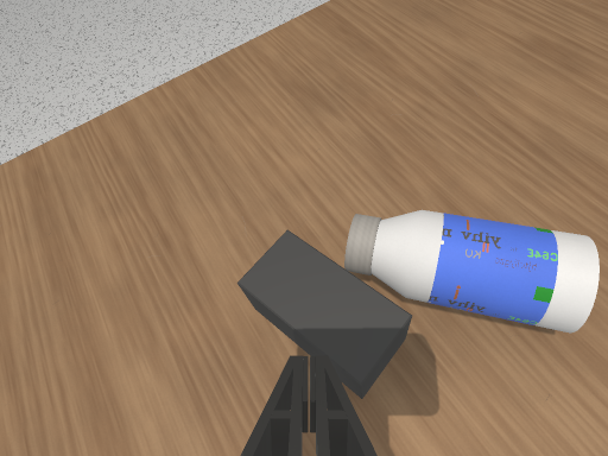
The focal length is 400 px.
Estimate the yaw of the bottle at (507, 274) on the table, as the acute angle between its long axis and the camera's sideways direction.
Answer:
16°
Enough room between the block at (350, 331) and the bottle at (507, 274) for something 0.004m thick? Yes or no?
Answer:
yes
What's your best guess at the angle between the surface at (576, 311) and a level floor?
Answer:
59°
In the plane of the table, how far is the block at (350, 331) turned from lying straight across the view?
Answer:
41°
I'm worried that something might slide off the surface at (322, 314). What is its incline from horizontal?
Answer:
0°
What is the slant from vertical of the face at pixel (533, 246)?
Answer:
84°
